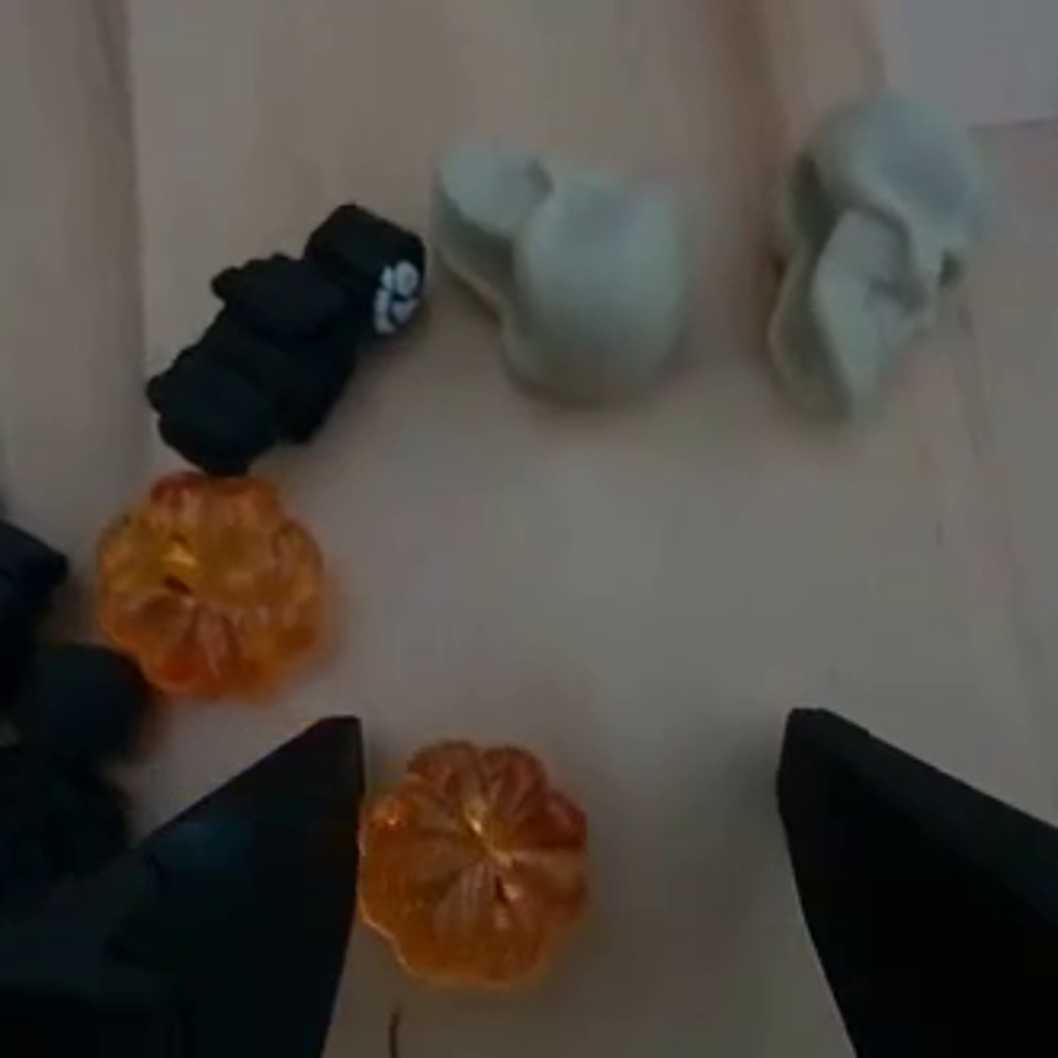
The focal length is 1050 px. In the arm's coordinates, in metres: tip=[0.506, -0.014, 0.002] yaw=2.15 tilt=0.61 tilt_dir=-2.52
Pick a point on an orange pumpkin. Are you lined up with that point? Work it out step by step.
Orange pumpkin: pixel (392, 864)
Where the gripper would land if lowered vertically: (557, 762)
Offset right in the image ≈ -0.016 m
Offset up in the image ≈ -0.010 m
Image right, in the arm's axes = (cos(yaw), sin(yaw)) = (cos(2.15), sin(2.15)) = (-0.547, 0.837)
Image up, in the arm's axes = (-sin(yaw), cos(yaw)) = (-0.837, -0.547)
Move = offset right * image right + offset up * image up = -0.016 * (-0.547, 0.837) + (-0.010) * (-0.837, -0.547) = (0.017, -0.008) m
Target = tip + move = (0.506, -0.014) + (0.017, -0.008) = (0.523, -0.022) m
Distance to move = sqrt(0.017^2 + (-0.008)^2) = 0.019 m
Lined up (within 0.02 m)? 0.019 < 0.02, so yes
